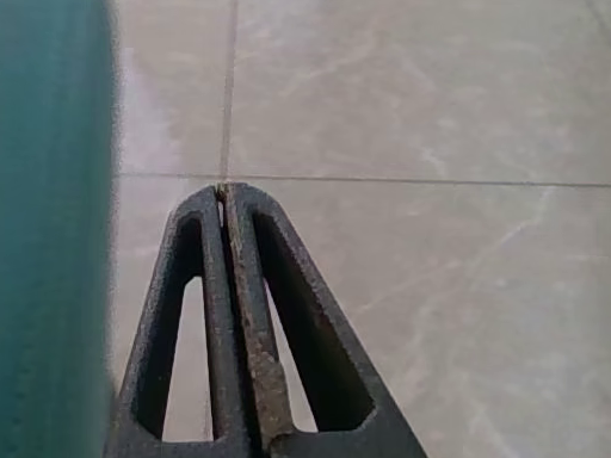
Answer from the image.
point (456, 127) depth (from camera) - 1145 millimetres
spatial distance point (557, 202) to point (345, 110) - 314 millimetres
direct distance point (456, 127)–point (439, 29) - 251 millimetres
